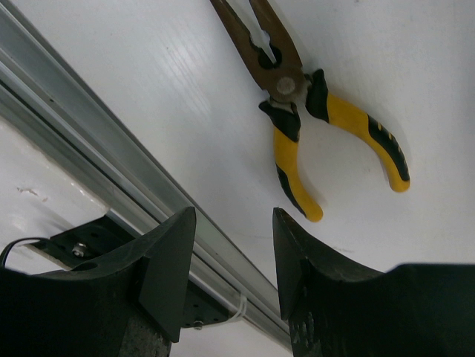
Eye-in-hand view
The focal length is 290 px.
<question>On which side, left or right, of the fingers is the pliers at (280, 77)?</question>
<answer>The pliers at (280, 77)? right.</answer>
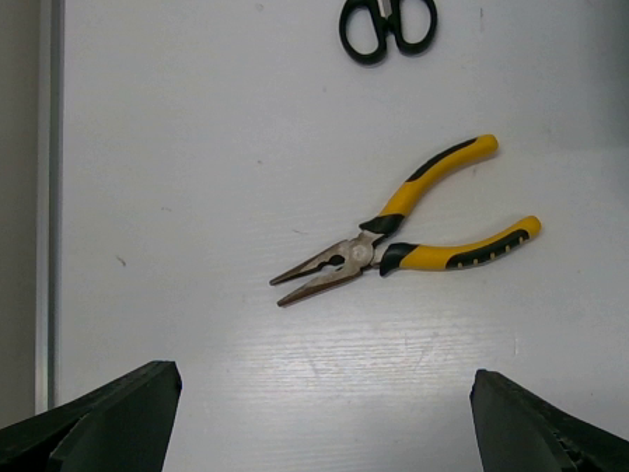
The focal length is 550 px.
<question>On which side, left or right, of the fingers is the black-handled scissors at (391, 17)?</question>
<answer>The black-handled scissors at (391, 17)? right.</answer>
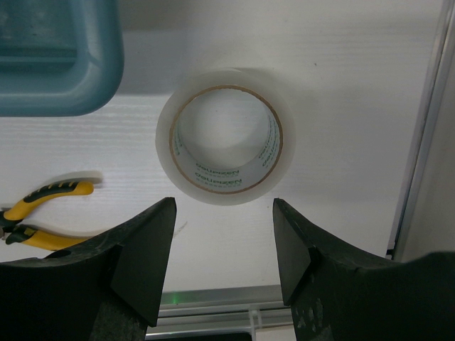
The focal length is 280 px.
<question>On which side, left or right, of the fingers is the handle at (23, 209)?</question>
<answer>The handle at (23, 209)? left.</answer>
